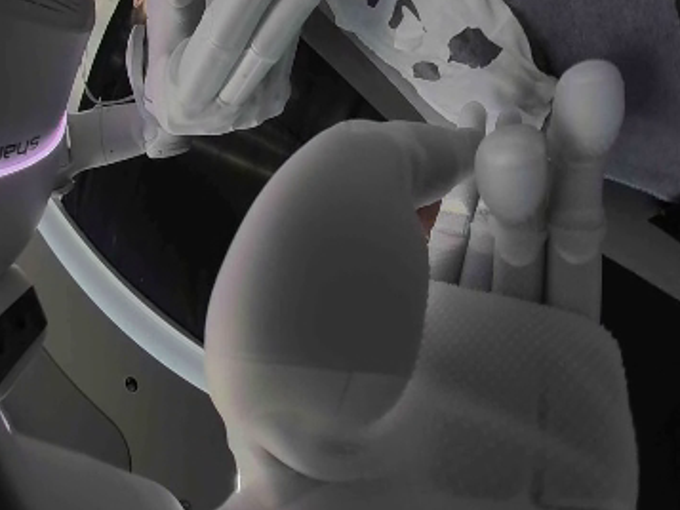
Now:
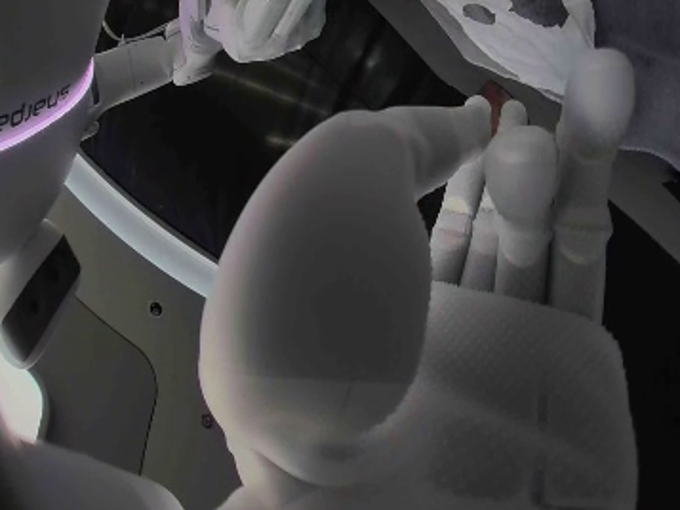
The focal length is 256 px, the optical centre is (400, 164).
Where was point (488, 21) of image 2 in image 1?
[435, 77]
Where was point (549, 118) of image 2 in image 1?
hidden
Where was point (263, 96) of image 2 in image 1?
[243, 172]
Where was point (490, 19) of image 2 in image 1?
[436, 75]
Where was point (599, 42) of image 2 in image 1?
[541, 63]
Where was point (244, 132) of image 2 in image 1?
[224, 208]
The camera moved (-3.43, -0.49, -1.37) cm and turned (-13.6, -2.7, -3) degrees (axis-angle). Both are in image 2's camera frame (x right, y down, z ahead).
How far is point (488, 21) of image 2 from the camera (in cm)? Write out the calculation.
In image 1: (435, 77)
Lens distortion: too large to triangulate
Depth ≈ 20.7 cm
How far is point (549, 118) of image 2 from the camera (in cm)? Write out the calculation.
In image 1: hidden, so can't triangulate
Depth ≈ 28.9 cm
